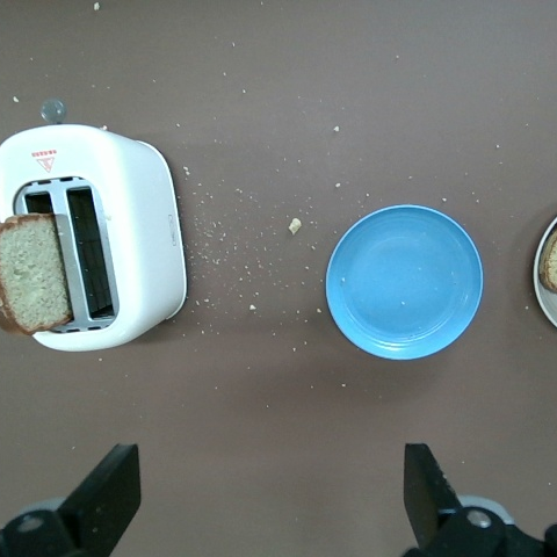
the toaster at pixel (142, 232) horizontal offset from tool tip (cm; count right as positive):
-15.1
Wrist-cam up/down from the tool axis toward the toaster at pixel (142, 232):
up
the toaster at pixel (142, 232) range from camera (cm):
45.0
